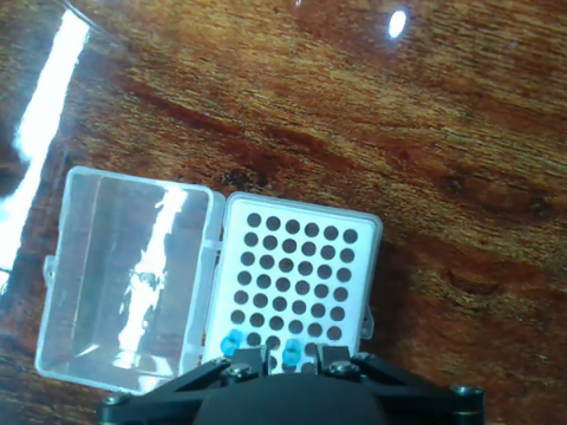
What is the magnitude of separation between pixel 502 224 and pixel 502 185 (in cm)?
2.5

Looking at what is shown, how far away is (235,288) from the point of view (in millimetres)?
288

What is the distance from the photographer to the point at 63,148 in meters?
0.348

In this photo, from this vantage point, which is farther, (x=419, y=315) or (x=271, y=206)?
(x=419, y=315)

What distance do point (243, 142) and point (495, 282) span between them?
7.30 inches

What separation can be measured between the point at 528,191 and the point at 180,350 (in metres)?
0.246

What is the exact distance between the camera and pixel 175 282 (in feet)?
1.132

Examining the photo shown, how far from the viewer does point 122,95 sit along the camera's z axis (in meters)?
0.348

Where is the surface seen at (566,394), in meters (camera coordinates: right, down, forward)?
(0.181, 0.117, 0.338)

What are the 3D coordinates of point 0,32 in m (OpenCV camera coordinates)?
(-0.182, -0.116, 0.350)

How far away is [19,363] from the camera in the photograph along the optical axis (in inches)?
13.70

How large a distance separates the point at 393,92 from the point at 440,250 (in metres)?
0.107

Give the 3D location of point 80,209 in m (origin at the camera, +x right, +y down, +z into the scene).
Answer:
(-0.130, -0.002, 0.347)

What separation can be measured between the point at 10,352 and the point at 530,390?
13.11 inches

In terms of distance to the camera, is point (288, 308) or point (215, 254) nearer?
point (288, 308)

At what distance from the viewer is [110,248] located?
346 millimetres

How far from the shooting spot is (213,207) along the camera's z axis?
13.24 inches

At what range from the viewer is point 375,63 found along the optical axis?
34.3 centimetres

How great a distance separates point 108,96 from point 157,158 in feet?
0.168

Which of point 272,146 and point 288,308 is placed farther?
point 272,146

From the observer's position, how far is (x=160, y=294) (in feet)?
1.132
